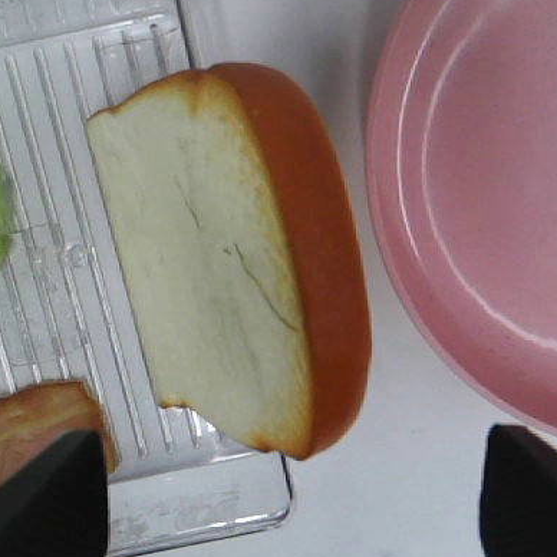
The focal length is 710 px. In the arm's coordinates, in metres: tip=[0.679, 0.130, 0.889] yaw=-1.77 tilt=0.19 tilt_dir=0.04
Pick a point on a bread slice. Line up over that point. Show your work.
Bread slice: at (218, 171)
Going straight down, the gripper lands at: (295, 398)
Gap right in the picture ≈ -0.019 m
Gap up in the picture ≈ 0.050 m
Picture right, in the arm's axes = (cos(yaw), sin(yaw)) = (cos(-1.77), sin(-1.77)) = (-0.198, -0.980)
Picture up, in the arm's axes = (-sin(yaw), cos(yaw)) = (0.980, -0.198)
Move = gap right · picture right + gap up · picture up = -0.019 · (-0.198, -0.980) + 0.050 · (0.980, -0.198) = (0.053, 0.009) m
New position = tip + move = (0.679, 0.130) + (0.053, 0.009) = (0.732, 0.139) m
Length of the move = √(0.053² + 0.009²) = 0.054 m
Already lined up (within 0.02 m)? 0.054 ≥ 0.02, so no
